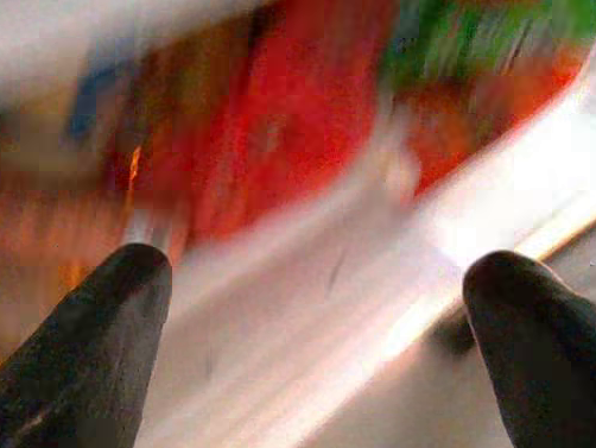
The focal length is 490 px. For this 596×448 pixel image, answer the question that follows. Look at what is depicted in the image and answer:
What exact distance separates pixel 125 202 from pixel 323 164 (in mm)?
120

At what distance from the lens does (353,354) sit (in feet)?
1.999

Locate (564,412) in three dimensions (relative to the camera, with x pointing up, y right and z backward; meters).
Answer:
(-0.028, 0.039, -0.070)

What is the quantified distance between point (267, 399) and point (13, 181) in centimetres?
40.0

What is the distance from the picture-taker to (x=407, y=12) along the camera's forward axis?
293 millimetres

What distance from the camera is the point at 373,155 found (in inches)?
13.10

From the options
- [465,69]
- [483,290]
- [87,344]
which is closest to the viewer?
[87,344]

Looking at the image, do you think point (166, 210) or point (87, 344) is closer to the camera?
point (87, 344)

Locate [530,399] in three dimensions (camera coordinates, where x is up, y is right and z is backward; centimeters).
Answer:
(-2.9, 3.8, -7.9)

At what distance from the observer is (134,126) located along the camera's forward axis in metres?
0.286

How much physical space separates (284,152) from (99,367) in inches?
9.30

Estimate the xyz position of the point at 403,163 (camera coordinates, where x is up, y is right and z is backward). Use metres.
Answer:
(0.043, 0.074, -0.346)

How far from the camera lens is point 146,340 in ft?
0.291

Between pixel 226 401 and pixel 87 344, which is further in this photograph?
pixel 226 401

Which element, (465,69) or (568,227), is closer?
(465,69)

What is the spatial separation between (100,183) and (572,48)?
0.328 metres

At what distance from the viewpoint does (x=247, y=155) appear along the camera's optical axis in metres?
0.292

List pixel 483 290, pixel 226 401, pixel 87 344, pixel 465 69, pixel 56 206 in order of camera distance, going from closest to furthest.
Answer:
pixel 87 344 → pixel 483 290 → pixel 56 206 → pixel 465 69 → pixel 226 401

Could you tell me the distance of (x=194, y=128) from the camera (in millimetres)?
287

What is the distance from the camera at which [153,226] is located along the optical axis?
27.6 cm

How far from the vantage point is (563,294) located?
0.265 ft

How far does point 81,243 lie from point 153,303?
0.187m

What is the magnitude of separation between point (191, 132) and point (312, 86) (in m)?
0.076
